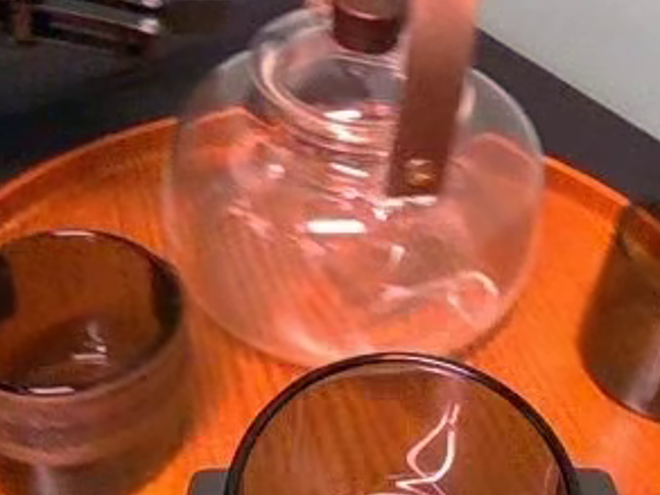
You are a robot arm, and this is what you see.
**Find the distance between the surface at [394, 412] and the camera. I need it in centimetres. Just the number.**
19.3

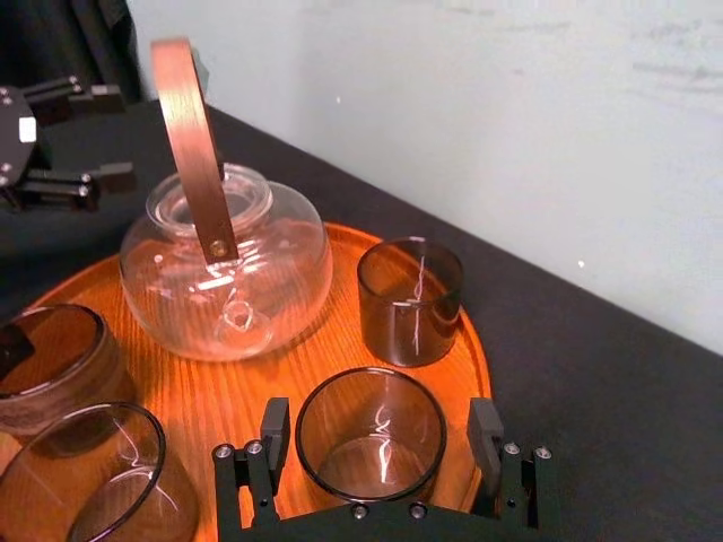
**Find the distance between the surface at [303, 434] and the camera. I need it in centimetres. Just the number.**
19.8

